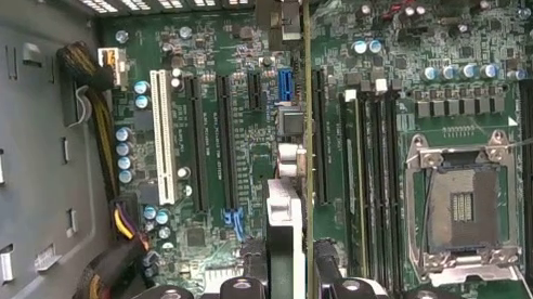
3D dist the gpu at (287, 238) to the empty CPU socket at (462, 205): 20 cm
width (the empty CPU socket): 8 cm
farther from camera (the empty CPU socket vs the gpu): the empty CPU socket
